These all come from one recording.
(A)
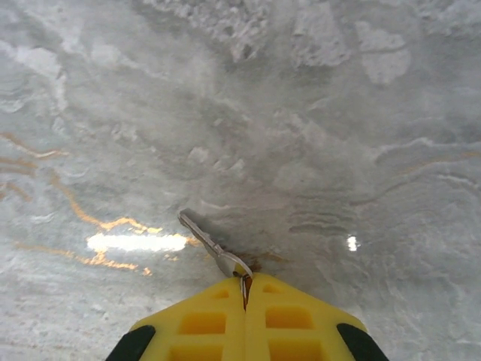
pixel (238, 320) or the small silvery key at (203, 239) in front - pixel (238, 320)
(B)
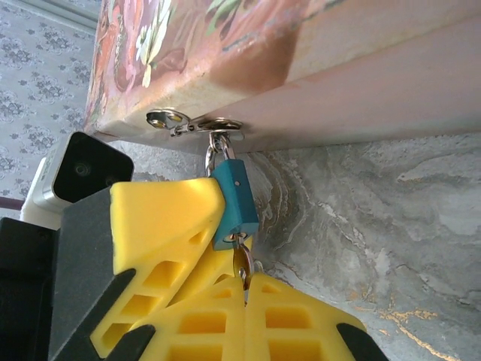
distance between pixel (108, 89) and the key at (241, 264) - 4.3 in
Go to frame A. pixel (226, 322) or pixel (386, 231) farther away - pixel (386, 231)
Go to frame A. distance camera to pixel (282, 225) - 3.5 in
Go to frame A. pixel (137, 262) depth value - 3.8 in
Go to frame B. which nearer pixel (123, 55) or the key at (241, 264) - the key at (241, 264)
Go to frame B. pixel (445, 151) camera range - 3.9 in
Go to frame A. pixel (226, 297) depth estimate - 3.1 in
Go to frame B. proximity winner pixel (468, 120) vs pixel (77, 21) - pixel (468, 120)
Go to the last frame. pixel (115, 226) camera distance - 3.5 in
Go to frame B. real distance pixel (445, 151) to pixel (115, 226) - 4.4 in
